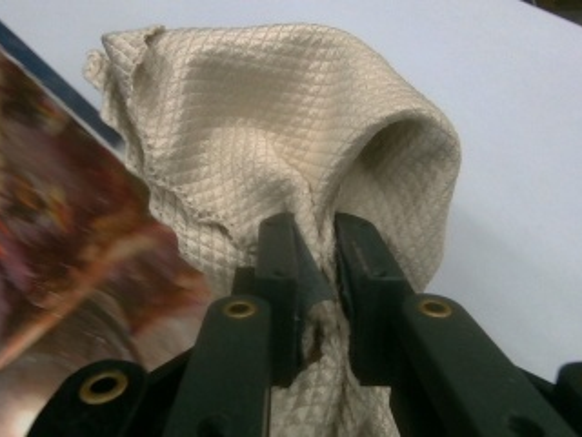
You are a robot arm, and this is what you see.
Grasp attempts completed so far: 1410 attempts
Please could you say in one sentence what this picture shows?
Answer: The picture shows a dark gripper holding a crumpled, cream-coloured textured cloth over a pale surface, with a colourful reddish-brown image to the left.
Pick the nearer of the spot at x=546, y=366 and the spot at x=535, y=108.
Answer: The spot at x=546, y=366
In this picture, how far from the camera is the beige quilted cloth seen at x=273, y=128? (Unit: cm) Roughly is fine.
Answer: 11 centimetres
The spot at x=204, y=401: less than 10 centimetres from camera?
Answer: Yes
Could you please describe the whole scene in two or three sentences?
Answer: A dark two-fingered gripper is pinching a cream cloth with a grid-like texture, which folds over on itself above the fingers. Behind it is a pale, smooth surface. On the left there is a printed-looking picture in reds and browns with a dark blue edge.
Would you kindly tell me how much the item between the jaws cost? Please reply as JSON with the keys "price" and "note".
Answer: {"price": null, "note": "The price can't be told from the photo."}
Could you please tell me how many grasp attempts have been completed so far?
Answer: 1410 attempts
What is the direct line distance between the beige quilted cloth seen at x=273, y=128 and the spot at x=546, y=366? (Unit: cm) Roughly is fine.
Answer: 15 centimetres
